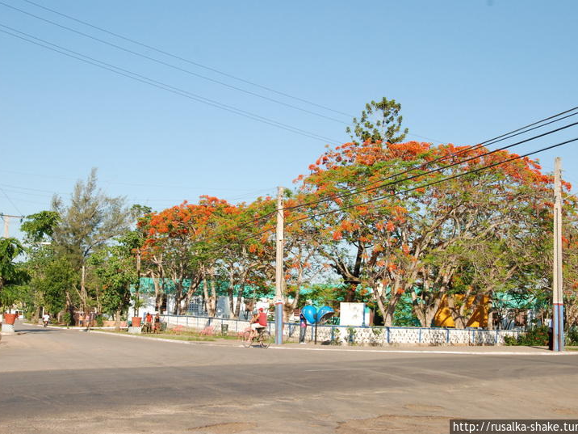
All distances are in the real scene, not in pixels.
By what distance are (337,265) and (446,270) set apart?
6879 millimetres

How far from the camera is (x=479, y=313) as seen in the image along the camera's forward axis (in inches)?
1665

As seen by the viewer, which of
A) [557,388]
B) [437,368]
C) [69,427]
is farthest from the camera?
[437,368]

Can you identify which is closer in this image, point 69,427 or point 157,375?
point 69,427

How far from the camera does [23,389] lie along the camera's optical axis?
1137 centimetres

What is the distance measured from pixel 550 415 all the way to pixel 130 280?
48464mm

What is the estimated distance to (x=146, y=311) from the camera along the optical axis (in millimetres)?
68133

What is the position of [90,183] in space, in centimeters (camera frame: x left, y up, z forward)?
(2469, 411, 7653)

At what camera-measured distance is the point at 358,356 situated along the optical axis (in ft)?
77.7

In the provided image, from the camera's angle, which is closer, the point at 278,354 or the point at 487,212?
the point at 278,354

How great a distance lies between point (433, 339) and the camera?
107ft

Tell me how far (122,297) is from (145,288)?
38.2 ft

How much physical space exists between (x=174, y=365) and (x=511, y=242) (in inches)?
947

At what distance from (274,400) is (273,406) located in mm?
686

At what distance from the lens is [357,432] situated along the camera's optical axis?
8353mm

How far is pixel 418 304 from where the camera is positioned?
125ft

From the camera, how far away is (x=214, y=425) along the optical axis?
853 cm

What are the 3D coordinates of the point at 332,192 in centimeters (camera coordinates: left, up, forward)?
(-259, 142, 3603)

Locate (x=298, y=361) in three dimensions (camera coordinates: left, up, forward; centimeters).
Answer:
(-30, -461, 1956)

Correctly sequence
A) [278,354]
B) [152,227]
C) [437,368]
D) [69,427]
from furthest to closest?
[152,227], [278,354], [437,368], [69,427]

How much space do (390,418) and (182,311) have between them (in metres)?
51.7

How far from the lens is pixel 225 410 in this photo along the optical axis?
973 centimetres

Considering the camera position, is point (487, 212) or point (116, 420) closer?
point (116, 420)
